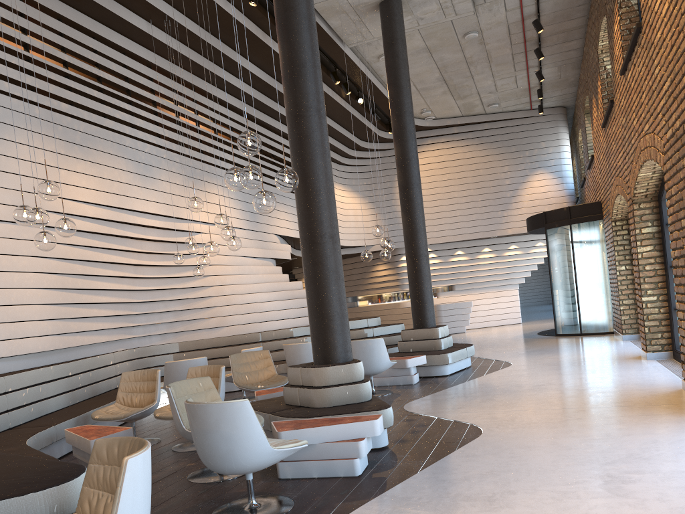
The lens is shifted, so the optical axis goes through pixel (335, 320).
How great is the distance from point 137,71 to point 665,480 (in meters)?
8.65

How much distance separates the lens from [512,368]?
8.87 meters

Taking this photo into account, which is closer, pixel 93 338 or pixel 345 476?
pixel 345 476

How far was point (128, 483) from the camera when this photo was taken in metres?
2.25

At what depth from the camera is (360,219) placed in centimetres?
1740

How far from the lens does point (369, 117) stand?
599 inches

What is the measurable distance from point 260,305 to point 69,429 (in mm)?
5524

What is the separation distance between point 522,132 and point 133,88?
38.9 ft

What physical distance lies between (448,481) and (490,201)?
47.3 feet

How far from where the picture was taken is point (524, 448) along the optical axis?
14.7ft

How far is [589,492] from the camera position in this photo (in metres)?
3.43

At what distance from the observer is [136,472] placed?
229 cm

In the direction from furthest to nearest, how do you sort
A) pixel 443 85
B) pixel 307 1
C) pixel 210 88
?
pixel 443 85 → pixel 210 88 → pixel 307 1

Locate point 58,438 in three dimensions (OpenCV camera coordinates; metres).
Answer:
(-2.76, 1.17, 5.88)

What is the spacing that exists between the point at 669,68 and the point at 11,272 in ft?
22.4

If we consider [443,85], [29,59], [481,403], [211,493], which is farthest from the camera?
[443,85]

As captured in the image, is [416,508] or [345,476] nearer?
[416,508]

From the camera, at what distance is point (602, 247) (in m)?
12.3

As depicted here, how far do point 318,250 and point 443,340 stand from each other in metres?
4.45

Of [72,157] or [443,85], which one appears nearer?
[72,157]

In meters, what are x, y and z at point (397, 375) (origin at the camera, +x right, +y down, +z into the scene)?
(0.89, 0.79, 8.49)

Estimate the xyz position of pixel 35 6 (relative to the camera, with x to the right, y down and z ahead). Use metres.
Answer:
(-3.63, -3.80, 7.13)

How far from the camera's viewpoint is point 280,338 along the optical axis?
35.1 feet
